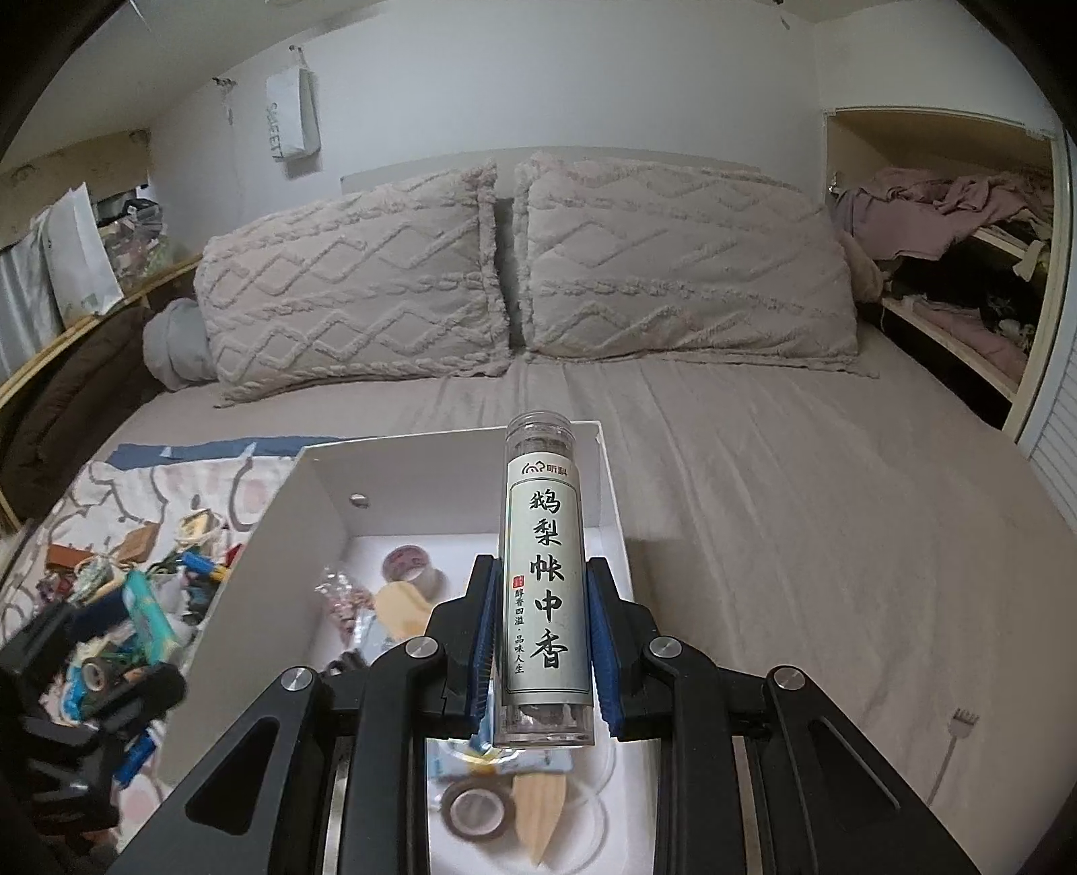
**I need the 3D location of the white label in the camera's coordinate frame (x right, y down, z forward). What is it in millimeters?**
[1, 42, 87]

